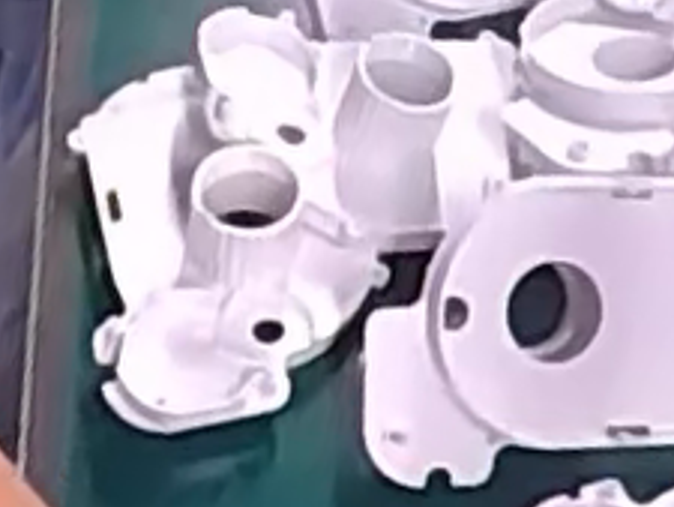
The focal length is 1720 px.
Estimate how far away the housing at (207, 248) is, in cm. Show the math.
Edge pixels: (232, 8), (232, 424)
Actual size ≈ 10.4 cm
Size in the image = 424 - 8 = 416 px
Depth = focal length · actual size / size in the image = 1720 · 10.4 / 416 = 43.0 cm
